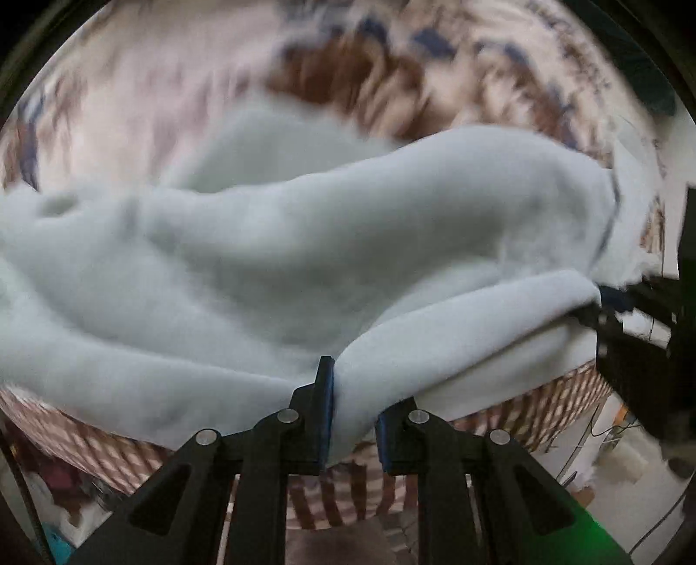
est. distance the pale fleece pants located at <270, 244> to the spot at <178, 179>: 8.5cm
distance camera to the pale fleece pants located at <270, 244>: 12.9cm
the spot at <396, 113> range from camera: 15.1cm
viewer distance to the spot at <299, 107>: 13.9cm
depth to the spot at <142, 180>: 12.7cm
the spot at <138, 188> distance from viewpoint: 12.7cm
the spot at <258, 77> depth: 12.6cm
